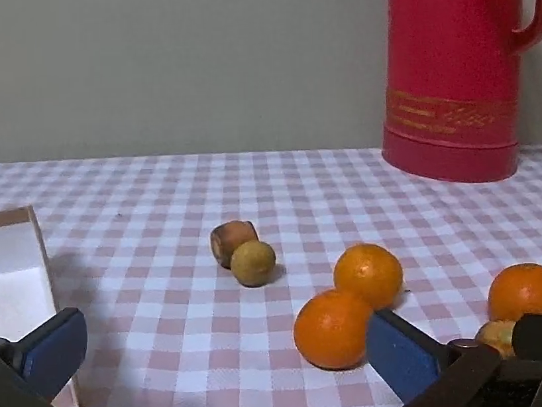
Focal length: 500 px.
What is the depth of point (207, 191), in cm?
44.4
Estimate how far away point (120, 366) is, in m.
0.227
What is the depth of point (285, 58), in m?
0.551
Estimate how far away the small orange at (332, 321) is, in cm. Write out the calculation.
Physical size ~ 3.6 cm
Endpoints: (323, 367), (339, 290)
Size in the image = sqrt((339 - 323)**2 + (367 - 290)**2) = 79 px
Distance from the camera = focal length * physical size / size in the image = 500 * 3.6 / 79 = 22.8 cm
